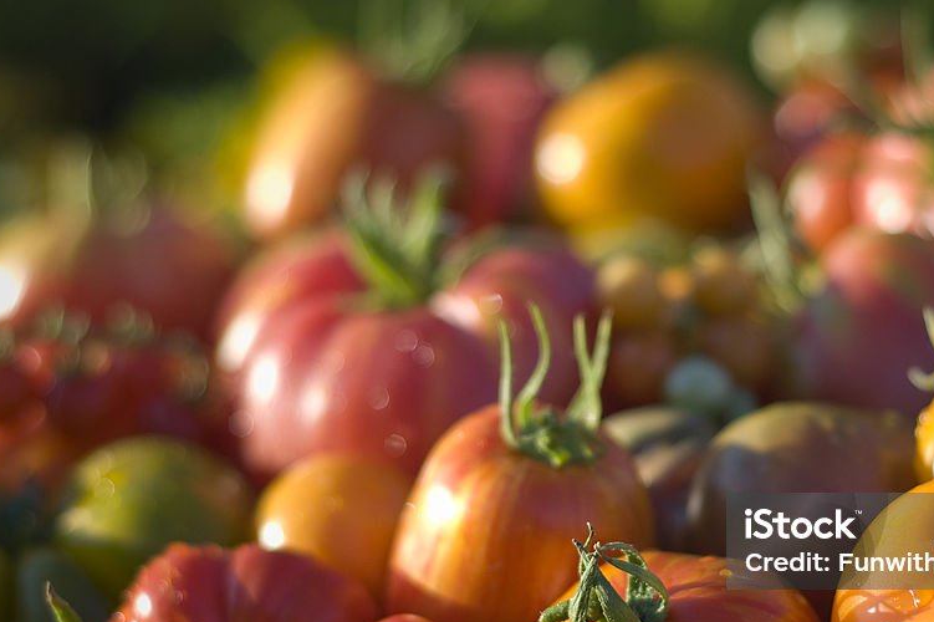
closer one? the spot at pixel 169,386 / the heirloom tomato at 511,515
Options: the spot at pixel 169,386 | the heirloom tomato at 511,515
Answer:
the heirloom tomato at 511,515
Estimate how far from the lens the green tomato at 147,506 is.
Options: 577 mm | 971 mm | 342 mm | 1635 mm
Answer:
577 mm
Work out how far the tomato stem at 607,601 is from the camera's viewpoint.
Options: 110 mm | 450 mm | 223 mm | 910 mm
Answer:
450 mm
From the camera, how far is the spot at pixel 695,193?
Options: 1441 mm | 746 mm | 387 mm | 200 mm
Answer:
746 mm
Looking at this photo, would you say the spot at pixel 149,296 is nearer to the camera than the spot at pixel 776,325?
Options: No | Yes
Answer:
No
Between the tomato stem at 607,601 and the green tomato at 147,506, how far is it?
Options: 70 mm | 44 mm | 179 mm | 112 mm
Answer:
179 mm
